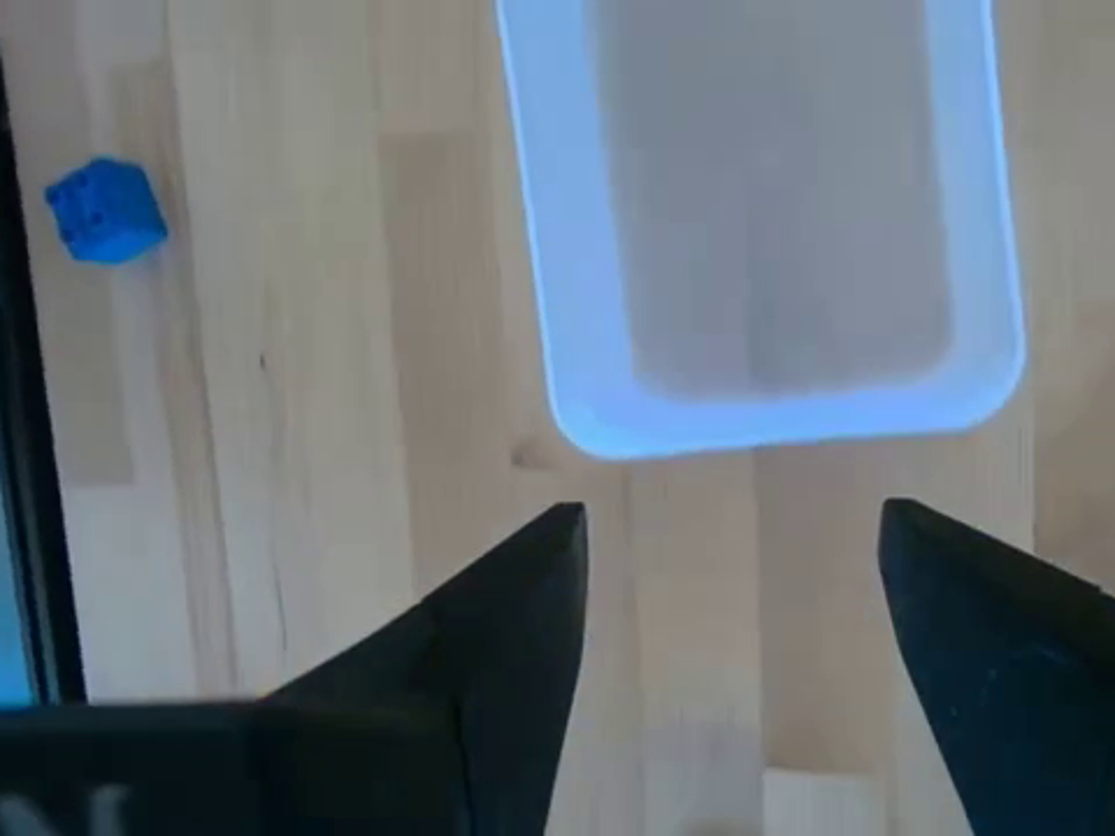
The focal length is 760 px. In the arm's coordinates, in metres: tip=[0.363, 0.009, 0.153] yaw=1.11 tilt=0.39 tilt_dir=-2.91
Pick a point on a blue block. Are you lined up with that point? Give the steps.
Blue block: pixel (108, 219)
Spot straight below the gripper: (820, 443)
Error right in the picture: about -0.280 m
Error up in the picture: about 0.085 m
Picture right, in the arm's axes = (cos(yaw), sin(yaw)) = (cos(1.11), sin(1.11)) = (0.445, 0.896)
Picture up, in the arm's axes = (-sin(yaw), cos(yaw)) = (-0.896, 0.445)
Move = error right * picture right + error up * picture up = -0.280 * (0.445, 0.896) + 0.085 * (-0.896, 0.445) = (-0.201, -0.213) m
Target = tip + move = (0.363, 0.009) + (-0.201, -0.213) = (0.162, -0.204) m
Length of the move = sqrt((-0.201)^2 + (-0.213)^2) = 0.293 m
Lined up (within 0.02 m)? 0.293 >= 0.02, so no
